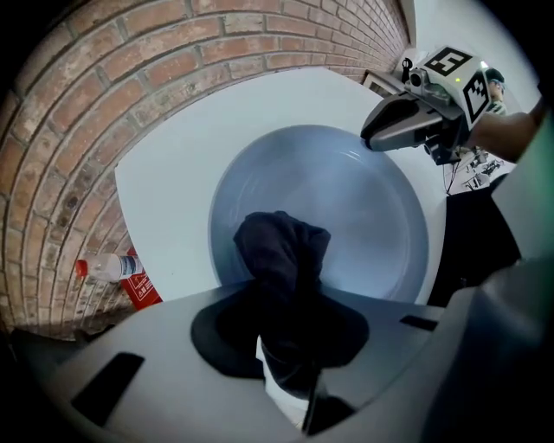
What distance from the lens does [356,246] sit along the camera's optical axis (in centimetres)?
13.8

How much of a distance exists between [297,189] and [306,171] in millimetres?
29

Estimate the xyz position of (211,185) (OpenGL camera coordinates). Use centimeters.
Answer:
(-8.6, 4.4, -15.9)

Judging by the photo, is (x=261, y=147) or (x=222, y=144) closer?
(x=261, y=147)

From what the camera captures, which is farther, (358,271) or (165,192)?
(165,192)

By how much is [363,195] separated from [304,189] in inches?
3.37

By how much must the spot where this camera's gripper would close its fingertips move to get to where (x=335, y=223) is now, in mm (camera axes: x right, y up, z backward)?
(60, 48, -34)

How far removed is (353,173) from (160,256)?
0.275 metres

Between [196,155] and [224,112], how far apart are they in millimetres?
119

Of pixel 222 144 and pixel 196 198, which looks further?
pixel 222 144

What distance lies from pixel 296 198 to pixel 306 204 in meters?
0.014

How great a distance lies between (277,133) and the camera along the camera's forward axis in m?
0.147

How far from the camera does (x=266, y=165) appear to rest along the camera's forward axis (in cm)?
15.0

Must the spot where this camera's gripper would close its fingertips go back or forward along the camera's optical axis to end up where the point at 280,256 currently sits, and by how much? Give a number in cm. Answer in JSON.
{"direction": "back", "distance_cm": 1.9}

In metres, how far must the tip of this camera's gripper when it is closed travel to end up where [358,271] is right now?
0.088

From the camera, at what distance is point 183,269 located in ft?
0.405

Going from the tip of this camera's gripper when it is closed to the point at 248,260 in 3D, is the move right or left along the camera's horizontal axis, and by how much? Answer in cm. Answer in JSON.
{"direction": "left", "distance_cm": 2.9}

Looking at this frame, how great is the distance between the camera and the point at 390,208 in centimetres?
15.3

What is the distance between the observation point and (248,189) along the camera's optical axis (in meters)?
0.140

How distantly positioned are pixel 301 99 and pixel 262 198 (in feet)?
0.939

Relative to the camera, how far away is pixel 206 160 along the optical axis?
0.172 metres

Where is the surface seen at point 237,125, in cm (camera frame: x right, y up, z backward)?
(-7.0, 16.9, -19.9)

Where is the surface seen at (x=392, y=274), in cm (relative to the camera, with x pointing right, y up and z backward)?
(15.0, -7.2, -12.9)

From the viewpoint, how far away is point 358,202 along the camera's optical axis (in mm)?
153

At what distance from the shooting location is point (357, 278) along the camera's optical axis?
0.127 meters

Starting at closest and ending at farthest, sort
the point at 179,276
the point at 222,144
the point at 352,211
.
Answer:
the point at 179,276 < the point at 352,211 < the point at 222,144

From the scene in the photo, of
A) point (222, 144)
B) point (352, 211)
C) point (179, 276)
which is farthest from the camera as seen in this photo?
point (222, 144)
